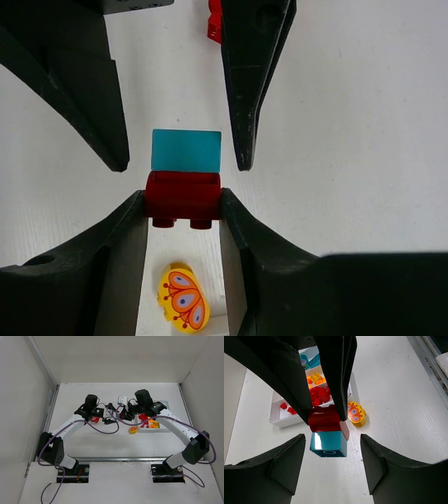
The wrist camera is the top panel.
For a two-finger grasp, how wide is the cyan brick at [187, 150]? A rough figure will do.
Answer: 19mm.
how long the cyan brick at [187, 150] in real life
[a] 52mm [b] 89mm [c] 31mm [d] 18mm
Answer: c
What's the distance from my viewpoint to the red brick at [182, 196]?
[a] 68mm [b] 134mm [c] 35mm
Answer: b
